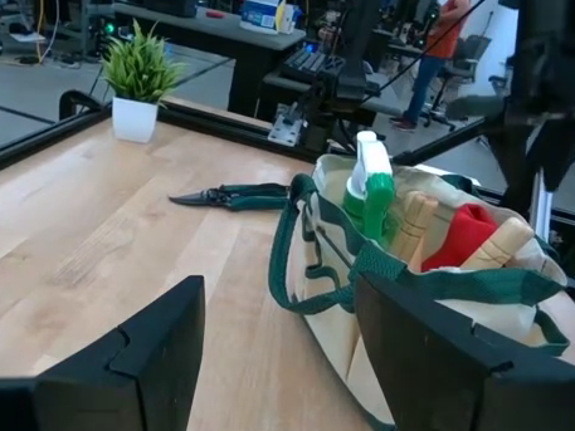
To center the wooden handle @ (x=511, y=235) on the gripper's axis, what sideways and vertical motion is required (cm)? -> 15.1 centimeters to the right / 3.7 centimeters down
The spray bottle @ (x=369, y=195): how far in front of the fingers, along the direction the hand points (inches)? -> About 5.0 inches
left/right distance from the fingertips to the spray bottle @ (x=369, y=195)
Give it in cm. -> 6.3 centimeters to the right
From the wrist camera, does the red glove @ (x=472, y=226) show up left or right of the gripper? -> Right
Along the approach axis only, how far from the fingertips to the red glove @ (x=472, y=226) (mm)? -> About 177 millimeters
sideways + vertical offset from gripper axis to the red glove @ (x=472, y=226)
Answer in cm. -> 15.8 centimeters to the right / 5.2 centimeters down
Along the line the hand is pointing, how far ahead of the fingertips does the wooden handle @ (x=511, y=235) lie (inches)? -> About 5.0 inches
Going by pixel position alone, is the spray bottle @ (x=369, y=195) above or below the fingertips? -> Above
